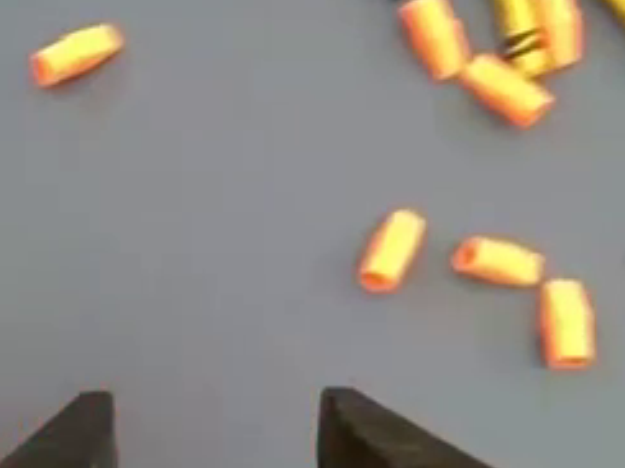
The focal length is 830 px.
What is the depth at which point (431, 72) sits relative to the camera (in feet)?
0.87

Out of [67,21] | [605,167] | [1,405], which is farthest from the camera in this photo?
[605,167]

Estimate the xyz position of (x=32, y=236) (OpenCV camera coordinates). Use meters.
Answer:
(-0.082, 0.000, 0.235)

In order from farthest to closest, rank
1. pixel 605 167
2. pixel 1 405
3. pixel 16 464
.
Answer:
1. pixel 605 167
2. pixel 1 405
3. pixel 16 464

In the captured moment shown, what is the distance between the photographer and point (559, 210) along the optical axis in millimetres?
265

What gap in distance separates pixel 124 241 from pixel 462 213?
0.10 meters

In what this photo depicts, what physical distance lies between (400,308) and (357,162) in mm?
45

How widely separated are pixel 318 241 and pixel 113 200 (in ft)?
0.20

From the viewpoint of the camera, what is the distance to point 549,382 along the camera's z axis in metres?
0.26

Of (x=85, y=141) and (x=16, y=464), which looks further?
(x=85, y=141)

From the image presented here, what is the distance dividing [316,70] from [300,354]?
0.09 meters

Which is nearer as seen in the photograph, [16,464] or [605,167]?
[16,464]

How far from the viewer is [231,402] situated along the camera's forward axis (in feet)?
0.78

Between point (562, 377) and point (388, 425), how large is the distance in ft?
0.57

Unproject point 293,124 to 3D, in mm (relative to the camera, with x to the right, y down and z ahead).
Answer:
(-7, -32, 255)

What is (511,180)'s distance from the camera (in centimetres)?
26.4

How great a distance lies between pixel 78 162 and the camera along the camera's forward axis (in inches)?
9.48

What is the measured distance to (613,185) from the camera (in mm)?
270

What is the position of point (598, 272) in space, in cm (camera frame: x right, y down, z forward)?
(8.1, 1.2, 26.4)

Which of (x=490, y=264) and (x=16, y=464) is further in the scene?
(x=490, y=264)

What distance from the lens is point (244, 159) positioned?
25.0cm

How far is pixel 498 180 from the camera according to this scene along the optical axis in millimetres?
263

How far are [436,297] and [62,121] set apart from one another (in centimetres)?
12.2
